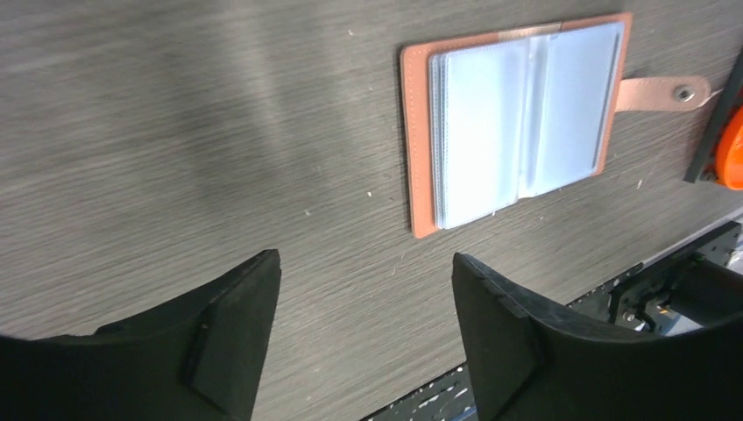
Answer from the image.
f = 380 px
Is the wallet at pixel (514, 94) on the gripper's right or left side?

right

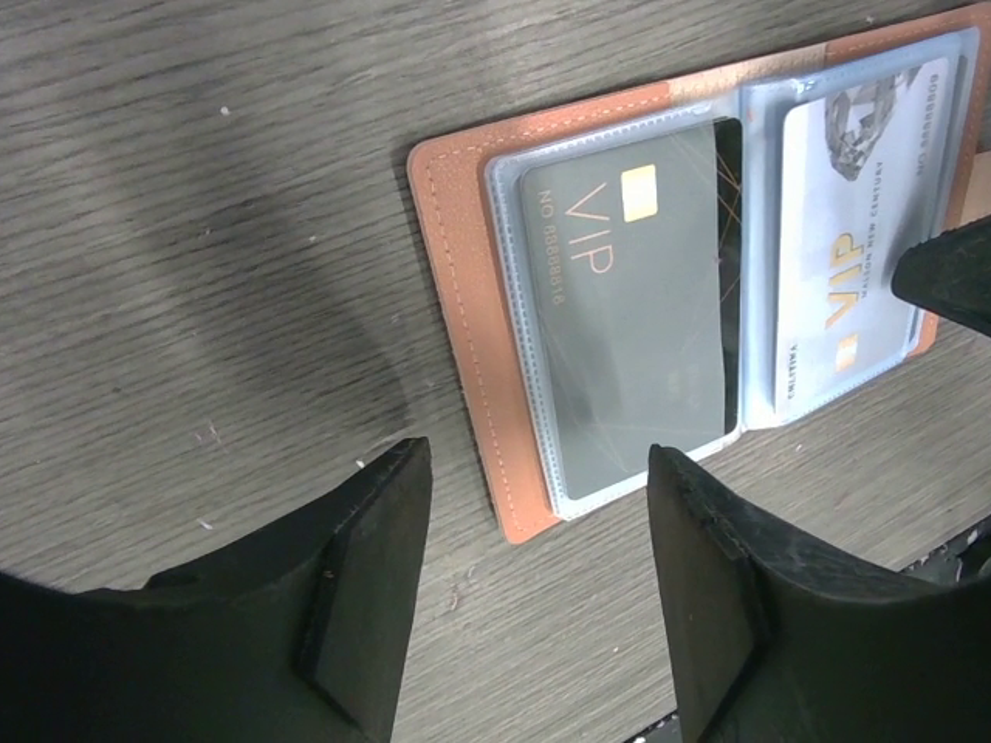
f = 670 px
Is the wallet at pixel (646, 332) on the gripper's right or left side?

right

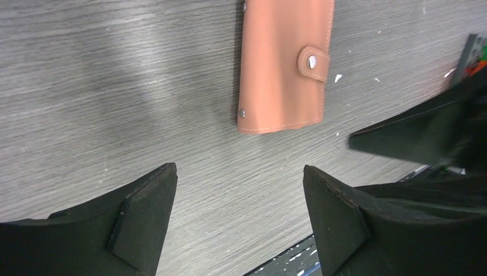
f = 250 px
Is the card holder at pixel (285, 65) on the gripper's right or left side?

right

